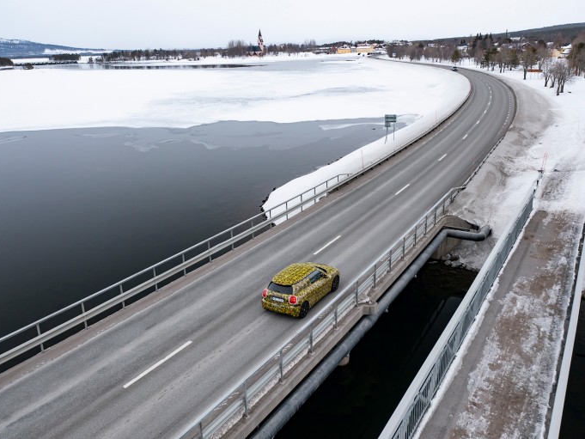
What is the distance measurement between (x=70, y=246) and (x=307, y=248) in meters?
17.5

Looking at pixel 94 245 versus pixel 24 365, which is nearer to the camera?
pixel 24 365

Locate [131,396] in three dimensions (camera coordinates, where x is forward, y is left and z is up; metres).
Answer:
(13.45, 4.69, -5.17)

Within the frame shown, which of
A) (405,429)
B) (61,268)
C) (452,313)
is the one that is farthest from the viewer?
(61,268)

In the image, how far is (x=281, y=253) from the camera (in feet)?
73.7

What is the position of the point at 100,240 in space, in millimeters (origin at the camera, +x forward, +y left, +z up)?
(31426, 13117, -1462)

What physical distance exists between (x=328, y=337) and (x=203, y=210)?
905 inches

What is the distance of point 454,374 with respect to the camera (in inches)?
550

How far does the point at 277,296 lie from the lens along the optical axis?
1680 cm

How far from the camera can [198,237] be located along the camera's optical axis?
3148cm

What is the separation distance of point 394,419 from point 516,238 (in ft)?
51.7

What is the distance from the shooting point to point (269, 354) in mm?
14757

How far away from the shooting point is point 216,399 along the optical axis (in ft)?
43.1

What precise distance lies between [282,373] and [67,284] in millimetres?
17543

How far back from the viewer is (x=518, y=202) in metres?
30.6

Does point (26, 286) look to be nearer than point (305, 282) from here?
No

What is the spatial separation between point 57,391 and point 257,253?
1089cm

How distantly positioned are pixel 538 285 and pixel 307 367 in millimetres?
10764

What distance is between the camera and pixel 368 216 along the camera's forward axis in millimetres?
26885

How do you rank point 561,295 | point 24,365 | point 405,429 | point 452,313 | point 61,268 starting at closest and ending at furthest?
point 405,429
point 24,365
point 561,295
point 452,313
point 61,268

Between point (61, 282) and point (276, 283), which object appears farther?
point (61, 282)

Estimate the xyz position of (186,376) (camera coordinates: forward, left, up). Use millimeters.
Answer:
(14099, 3236, -4816)

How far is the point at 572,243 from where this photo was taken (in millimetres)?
22679
